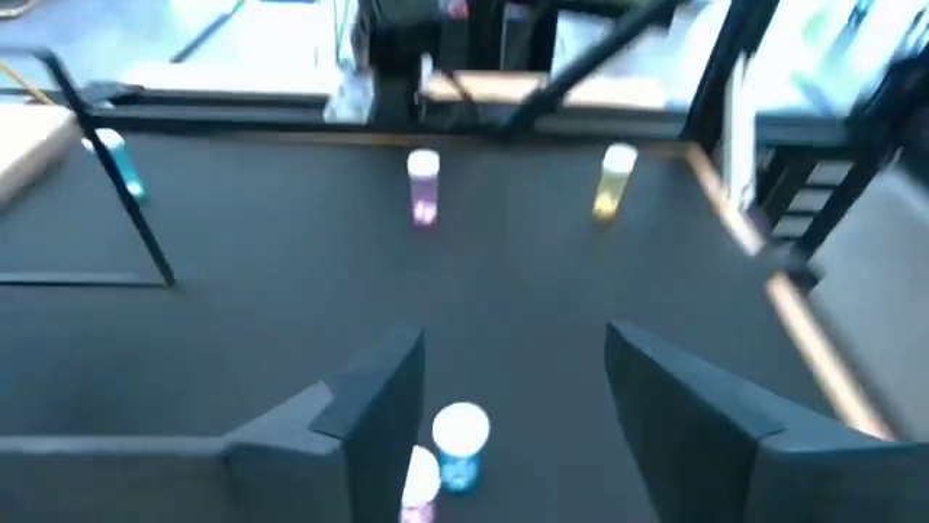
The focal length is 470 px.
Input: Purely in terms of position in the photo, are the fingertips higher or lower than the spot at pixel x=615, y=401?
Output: Higher.
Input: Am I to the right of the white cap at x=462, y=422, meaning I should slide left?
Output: Yes.
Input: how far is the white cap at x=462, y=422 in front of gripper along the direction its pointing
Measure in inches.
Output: 4.2 inches.
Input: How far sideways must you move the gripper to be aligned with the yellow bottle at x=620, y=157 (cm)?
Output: Right 13.0 centimeters.
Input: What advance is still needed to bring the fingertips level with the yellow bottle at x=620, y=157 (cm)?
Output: 34.8 centimeters.
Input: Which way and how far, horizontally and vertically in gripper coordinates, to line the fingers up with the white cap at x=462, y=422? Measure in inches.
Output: Left 0.5 inches / down 4.1 inches.
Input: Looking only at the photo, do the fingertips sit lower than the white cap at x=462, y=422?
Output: No.
